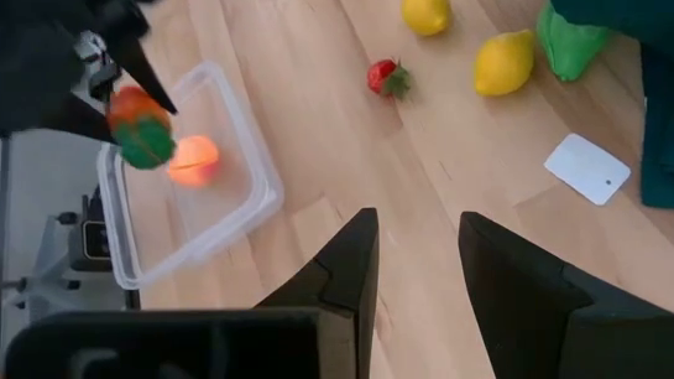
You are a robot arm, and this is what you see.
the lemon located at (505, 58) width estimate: 4.4 cm.
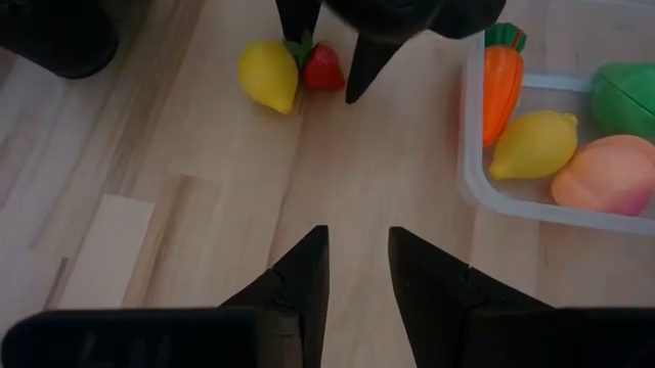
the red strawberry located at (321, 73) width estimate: 2.6 cm.
